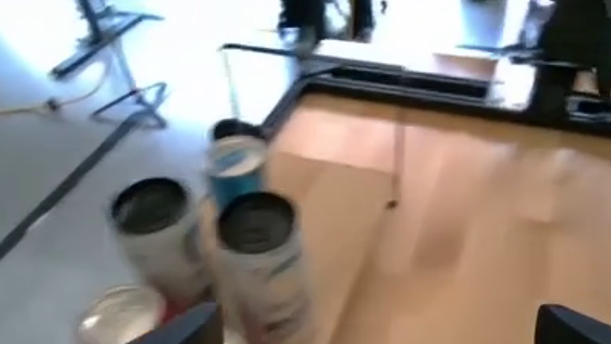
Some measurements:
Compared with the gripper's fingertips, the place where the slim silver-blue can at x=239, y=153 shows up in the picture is higher.
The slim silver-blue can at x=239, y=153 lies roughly 31.7 cm from the fingertips.
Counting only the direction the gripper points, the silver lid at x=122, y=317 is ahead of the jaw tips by 18.0 cm.
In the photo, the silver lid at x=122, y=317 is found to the left of the gripper.
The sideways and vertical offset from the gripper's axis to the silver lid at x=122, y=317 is 14.2 cm to the left and 9.9 cm down.
